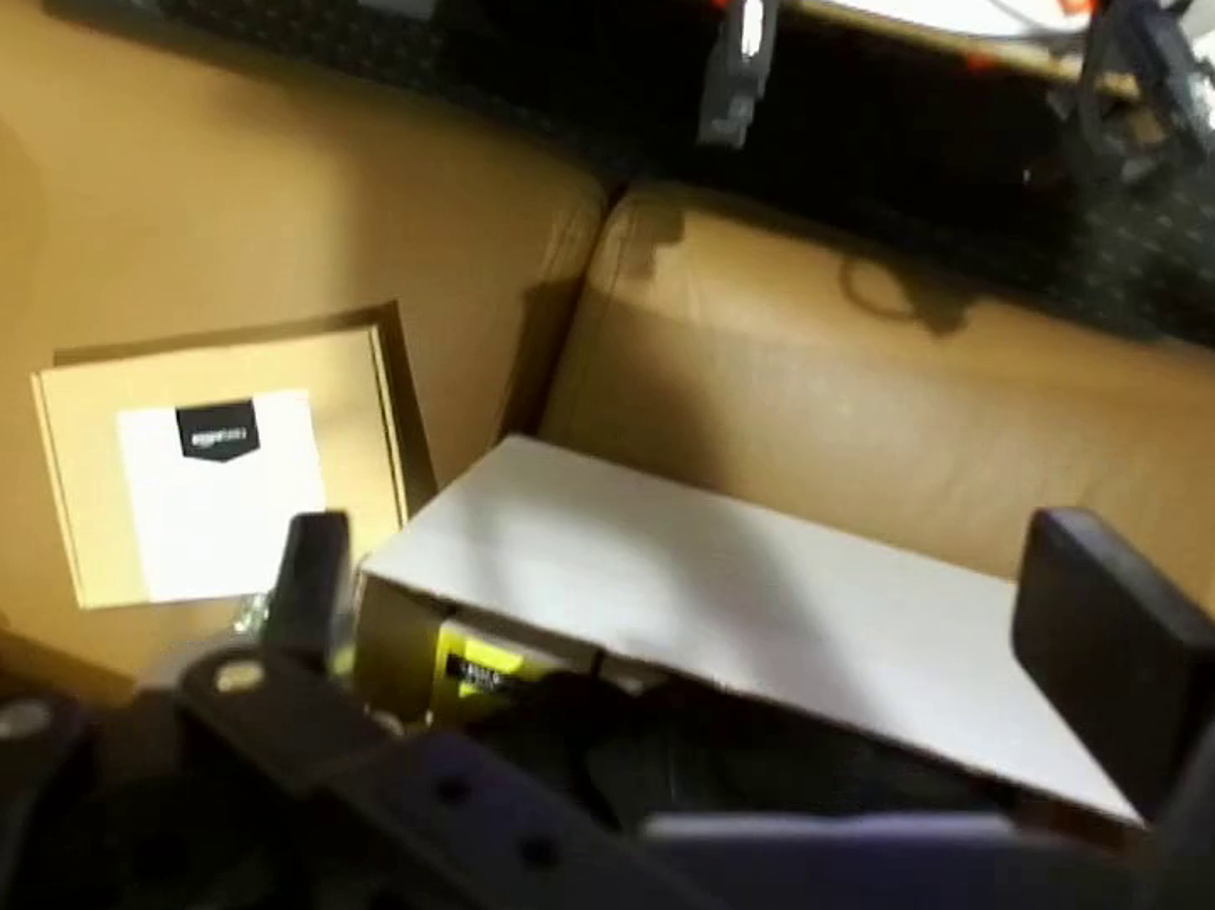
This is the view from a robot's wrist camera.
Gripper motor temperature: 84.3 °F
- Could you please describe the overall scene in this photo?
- The photo looks down past dark gripper parts into what appears to be a large brown cardboard box or bin. Inside are a flat cardboard box with a white label, a long item with a plain white top, and a partly hidden yellow-green package. Dark material and some blurry equipment can be seen along the top.
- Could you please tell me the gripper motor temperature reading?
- The gripper motor temperature reading is 84.3 °F.
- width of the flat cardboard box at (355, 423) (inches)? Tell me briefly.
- Approximately 6.8 inches.
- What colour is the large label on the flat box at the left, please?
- White, with a black tab
